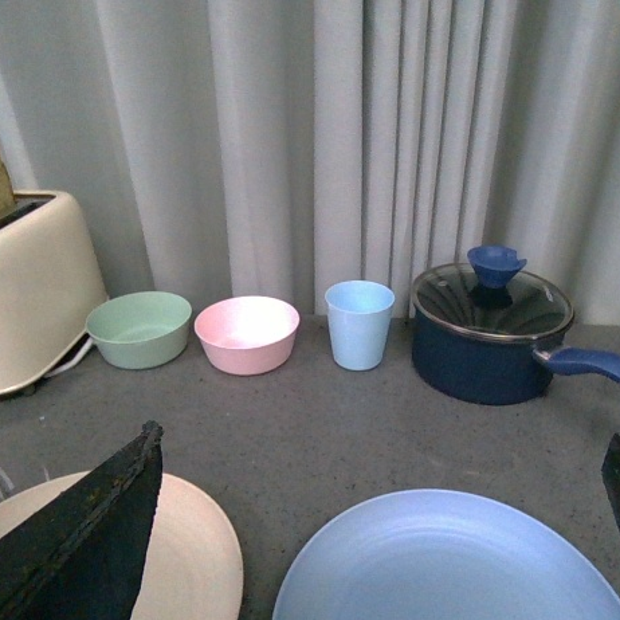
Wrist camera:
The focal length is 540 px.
Taking x to grow rightward, would the offset dx = x_object - x_centre for the light blue plate near column 443, row 566 be positive or negative? Positive.
If the cream plate near column 189, row 600 were knocked straight sideways toward the closer of the photo's left and right edges, which edge would it head for, right or left? Left.
